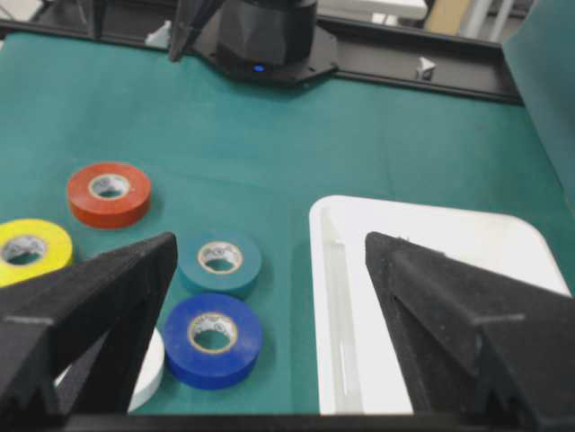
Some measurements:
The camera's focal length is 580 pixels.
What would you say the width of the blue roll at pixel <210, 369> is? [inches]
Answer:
2.8 in
